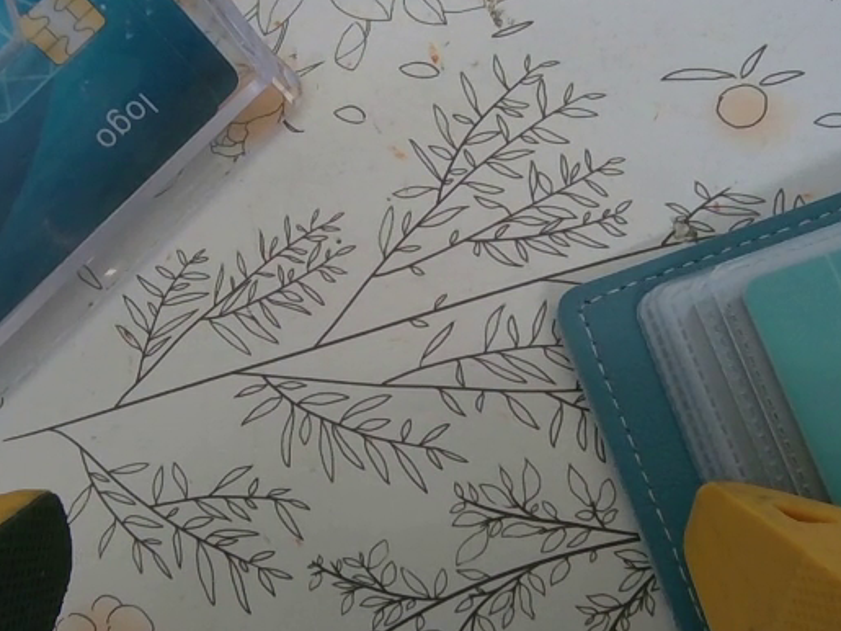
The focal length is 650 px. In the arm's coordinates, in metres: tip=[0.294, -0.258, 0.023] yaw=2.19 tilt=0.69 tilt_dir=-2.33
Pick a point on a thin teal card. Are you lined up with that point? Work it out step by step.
Thin teal card: at (820, 311)
Where the gripper would land if lowered straight down: (390, 507)
Gap right in the image ~ 0.066 m
Gap up in the image ~ 0.028 m
Image right, in the arm's axes = (cos(yaw), sin(yaw)) = (cos(2.19), sin(2.19)) = (-0.580, 0.814)
Image up, in the arm's axes = (-sin(yaw), cos(yaw)) = (-0.814, -0.580)
Move = gap right * image right + gap up * image up = 0.066 * (-0.580, 0.814) + 0.028 * (-0.814, -0.580) = (-0.061, 0.037) m
Target = tip + move = (0.294, -0.258) + (-0.061, 0.037) = (0.233, -0.221) m
Length of the move = sqrt((-0.061)**2 + 0.037**2) = 0.071 m
Lined up (within 0.02 m)? 0.071 >= 0.02, so no
